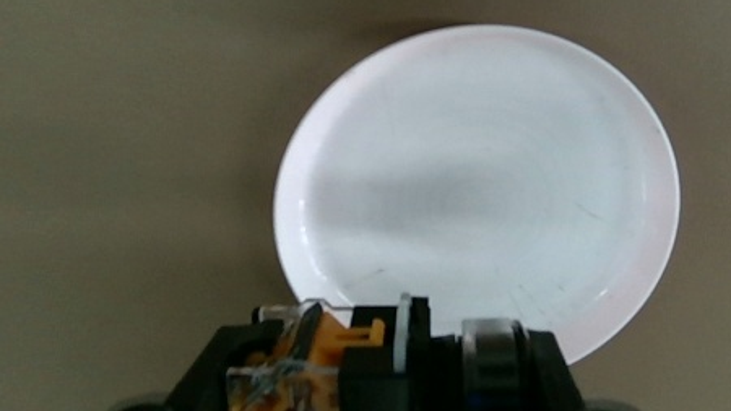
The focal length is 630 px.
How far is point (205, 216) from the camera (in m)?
0.301
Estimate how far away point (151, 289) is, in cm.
31.4
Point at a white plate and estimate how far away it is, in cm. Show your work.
Location: (484, 171)
Edge pixels: (294, 134), (674, 229)
Apparent size = √((674 - 294)² + (229 - 134)²) = 392 px
Physical size ≈ 17.9 cm
Depth = focal length · physical size / apparent size = 630 · 17.9 / 392 = 28.8 cm
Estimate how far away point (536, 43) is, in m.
0.266
